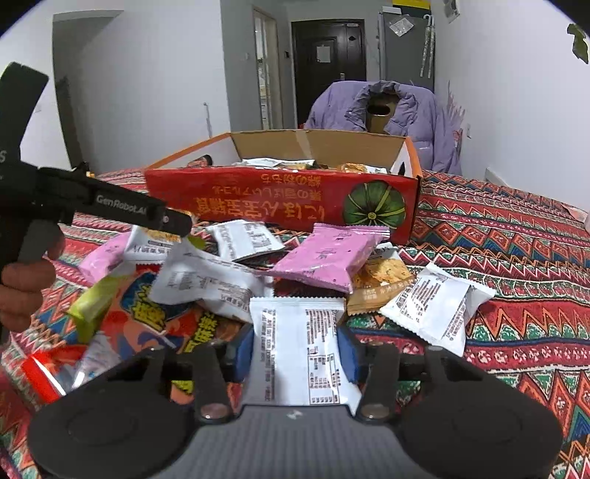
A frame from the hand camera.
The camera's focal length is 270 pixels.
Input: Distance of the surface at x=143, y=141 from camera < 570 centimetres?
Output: Yes
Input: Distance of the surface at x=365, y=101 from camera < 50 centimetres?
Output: No
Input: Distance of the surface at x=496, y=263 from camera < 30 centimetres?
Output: Yes
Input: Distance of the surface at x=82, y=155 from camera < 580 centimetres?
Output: Yes
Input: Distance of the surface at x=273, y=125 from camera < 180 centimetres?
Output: No
